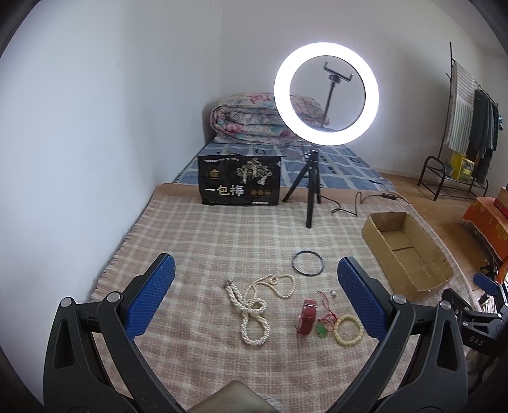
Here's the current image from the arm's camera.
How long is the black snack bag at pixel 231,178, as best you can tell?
approx. 9.2 in
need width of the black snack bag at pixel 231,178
approx. 5.7 in
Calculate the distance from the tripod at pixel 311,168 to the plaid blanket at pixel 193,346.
approx. 18.8 in
